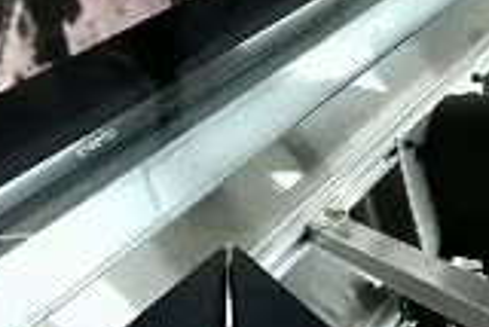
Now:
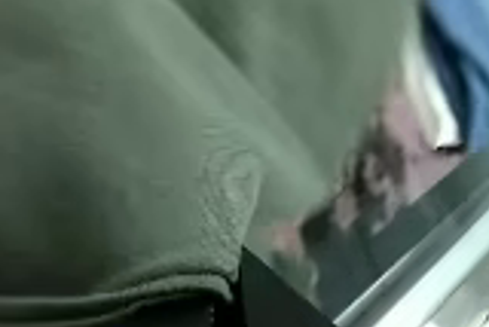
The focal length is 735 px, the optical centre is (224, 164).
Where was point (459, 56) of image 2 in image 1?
out of view
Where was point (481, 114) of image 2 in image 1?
out of view
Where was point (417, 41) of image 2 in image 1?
out of view
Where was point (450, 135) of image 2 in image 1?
out of view
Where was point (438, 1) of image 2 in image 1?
out of view
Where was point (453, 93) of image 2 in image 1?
out of view
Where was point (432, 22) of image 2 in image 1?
out of view
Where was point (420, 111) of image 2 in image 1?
out of view
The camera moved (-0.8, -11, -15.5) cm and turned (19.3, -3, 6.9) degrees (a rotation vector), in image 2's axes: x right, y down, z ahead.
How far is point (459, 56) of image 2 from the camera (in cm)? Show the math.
Match in image 1: out of view, so can't triangulate
Depth: about 86.2 cm
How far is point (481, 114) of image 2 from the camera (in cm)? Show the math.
Match in image 1: out of view, so can't triangulate
Depth: about 87.1 cm
